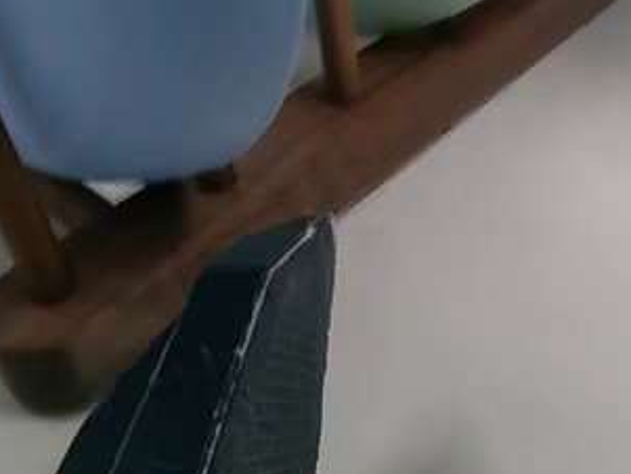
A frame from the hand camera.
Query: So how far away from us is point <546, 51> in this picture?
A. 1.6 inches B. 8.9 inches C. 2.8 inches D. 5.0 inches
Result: B
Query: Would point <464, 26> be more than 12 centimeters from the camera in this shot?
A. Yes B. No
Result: A
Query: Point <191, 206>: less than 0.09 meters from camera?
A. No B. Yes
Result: A
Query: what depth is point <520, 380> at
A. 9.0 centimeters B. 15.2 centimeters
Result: B
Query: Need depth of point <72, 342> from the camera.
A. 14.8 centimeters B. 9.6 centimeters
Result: A
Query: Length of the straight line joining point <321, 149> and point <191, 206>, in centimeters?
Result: 2.9 centimeters
